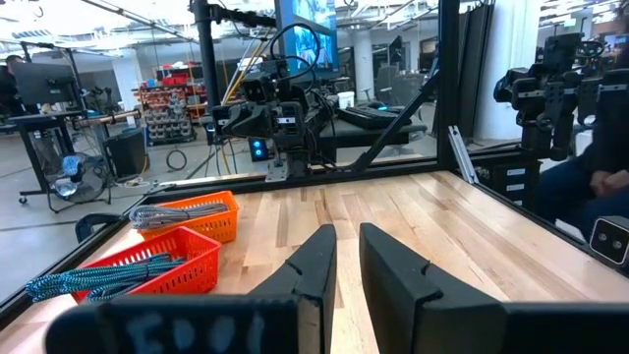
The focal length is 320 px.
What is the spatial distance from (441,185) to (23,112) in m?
4.673

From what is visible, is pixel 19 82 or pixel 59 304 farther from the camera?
pixel 19 82

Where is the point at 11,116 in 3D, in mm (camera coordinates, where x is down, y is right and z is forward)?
(-711, -3435, 3537)

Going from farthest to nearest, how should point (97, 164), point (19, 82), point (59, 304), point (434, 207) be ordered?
point (97, 164), point (19, 82), point (434, 207), point (59, 304)

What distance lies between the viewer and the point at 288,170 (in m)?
0.796

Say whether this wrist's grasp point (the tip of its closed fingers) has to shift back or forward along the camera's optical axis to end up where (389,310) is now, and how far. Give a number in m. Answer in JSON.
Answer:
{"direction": "back", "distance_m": 0.036}

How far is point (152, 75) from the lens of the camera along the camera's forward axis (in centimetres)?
479.1

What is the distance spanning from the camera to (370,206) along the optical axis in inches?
24.63

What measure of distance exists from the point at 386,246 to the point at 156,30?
18.313 feet

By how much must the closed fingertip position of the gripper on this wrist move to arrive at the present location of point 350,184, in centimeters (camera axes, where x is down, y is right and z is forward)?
(-0.8, 6.9, 65.8)

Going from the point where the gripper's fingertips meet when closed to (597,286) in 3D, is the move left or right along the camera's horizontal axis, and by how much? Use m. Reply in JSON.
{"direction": "right", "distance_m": 0.295}

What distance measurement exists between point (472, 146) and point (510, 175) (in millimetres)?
119

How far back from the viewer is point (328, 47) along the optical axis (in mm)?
1493

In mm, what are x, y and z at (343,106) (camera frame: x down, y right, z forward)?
(-340, 122, 1481)

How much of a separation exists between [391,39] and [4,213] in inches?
193.66

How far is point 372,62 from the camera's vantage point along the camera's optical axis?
3.951 metres

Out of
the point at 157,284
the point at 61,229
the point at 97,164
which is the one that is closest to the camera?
the point at 157,284

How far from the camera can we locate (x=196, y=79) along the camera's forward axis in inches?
198.28

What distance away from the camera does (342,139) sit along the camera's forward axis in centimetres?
110.9

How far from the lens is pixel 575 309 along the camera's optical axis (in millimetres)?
34

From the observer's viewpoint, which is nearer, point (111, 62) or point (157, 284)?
point (157, 284)

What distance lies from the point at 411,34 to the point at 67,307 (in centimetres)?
424.9

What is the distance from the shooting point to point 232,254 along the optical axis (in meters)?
0.508

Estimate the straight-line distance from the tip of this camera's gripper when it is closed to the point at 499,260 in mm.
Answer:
387

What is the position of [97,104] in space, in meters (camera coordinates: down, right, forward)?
(-1.031, -3.010, 4.319)

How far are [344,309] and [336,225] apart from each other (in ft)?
0.706

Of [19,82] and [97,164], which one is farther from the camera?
[97,164]
